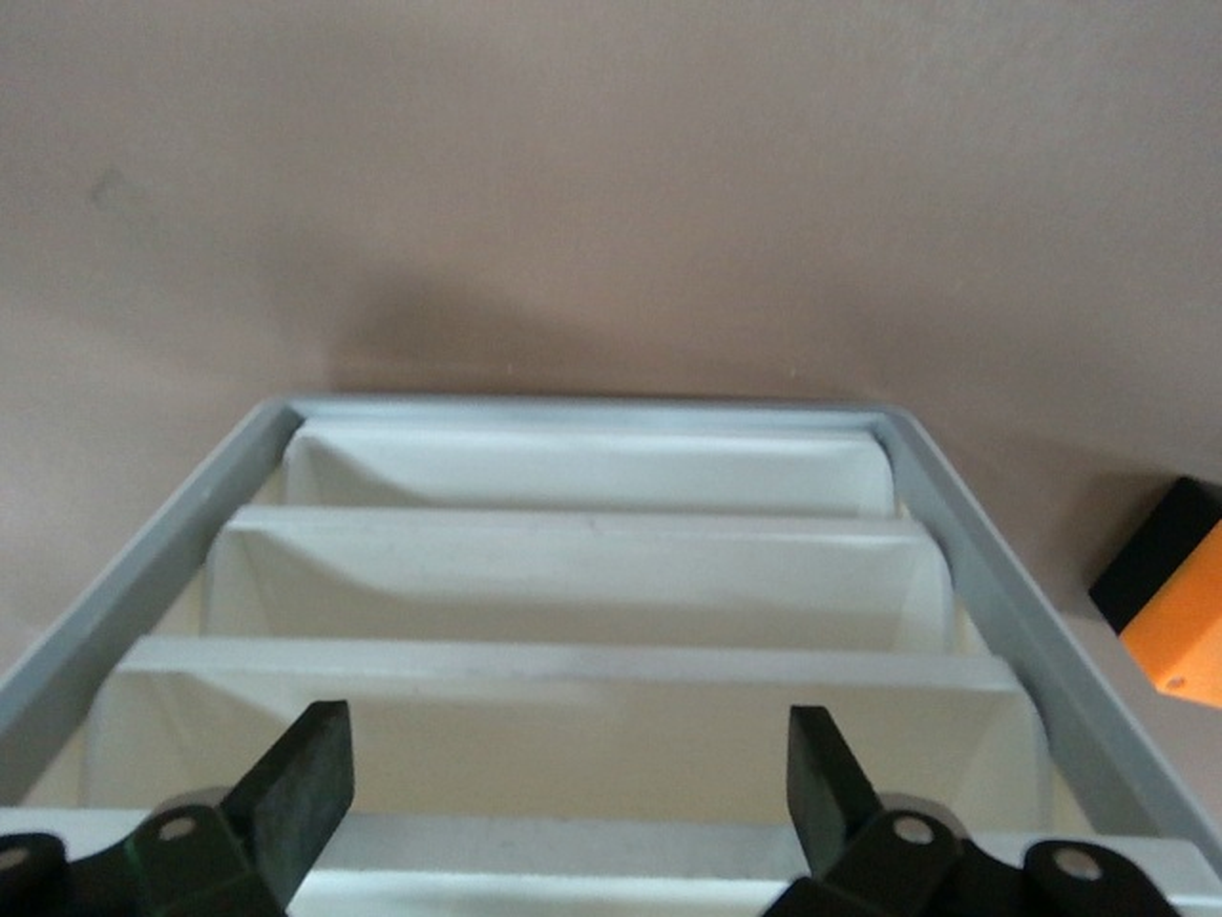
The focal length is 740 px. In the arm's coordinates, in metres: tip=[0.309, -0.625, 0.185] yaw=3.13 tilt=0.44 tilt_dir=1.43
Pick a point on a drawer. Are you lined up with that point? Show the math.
Drawer: pixel (575, 851)
Where the gripper would land: (570, 746)
Offset right in the picture ≈ 0.003 m
Offset up in the picture ≈ -0.002 m
Picture right, in the arm's axes = (cos(yaw), sin(yaw)) = (cos(3.13), sin(3.13)) = (-1.000, 0.012)
Picture up, in the arm's axes = (-sin(yaw), cos(yaw)) = (-0.012, -1.000)
Move = offset right × picture right + offset up × picture up = 0.003 × (-1.000, 0.012) + (-0.002) × (-0.012, -1.000) = (-0.003, 0.002) m
Target = tip + move = (0.309, -0.625) + (-0.003, 0.002) = (0.306, -0.623) m
Distance to move = √((-0.003)² + 0.002²) = 0.004 m
Lined up (within 0.02 m)? 0.004 < 0.02, so yes
